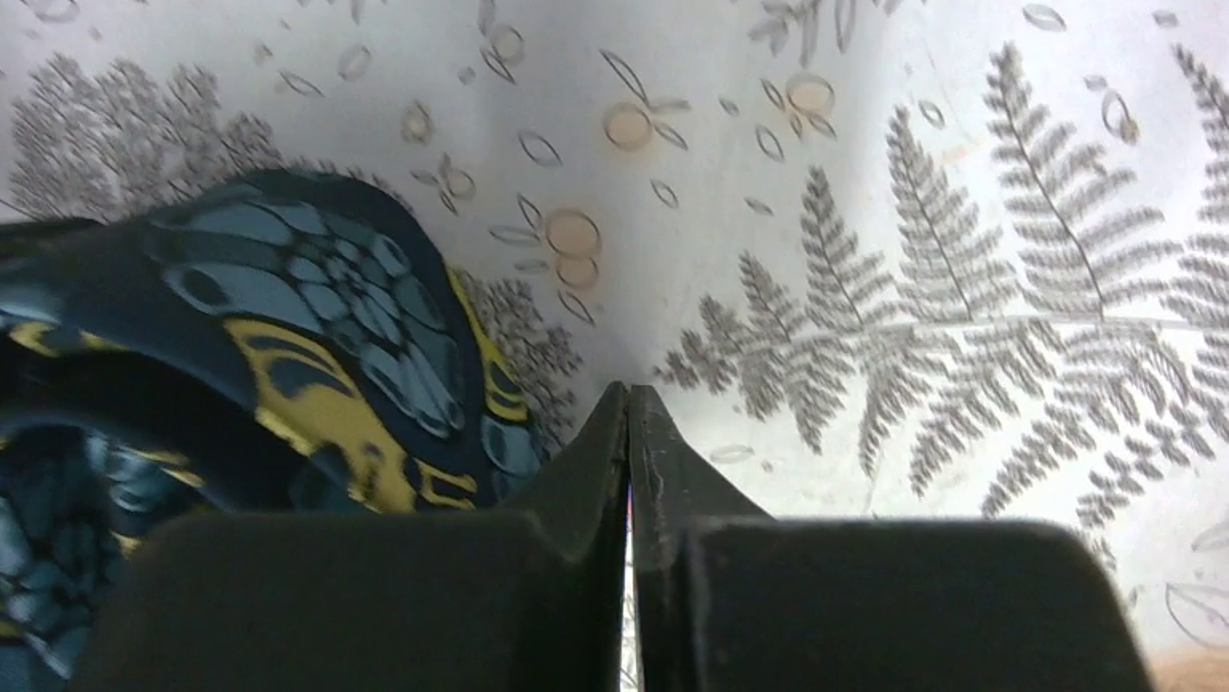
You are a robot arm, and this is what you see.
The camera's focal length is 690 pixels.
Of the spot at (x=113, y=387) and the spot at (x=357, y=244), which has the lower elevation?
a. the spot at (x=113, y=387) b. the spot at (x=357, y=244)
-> b
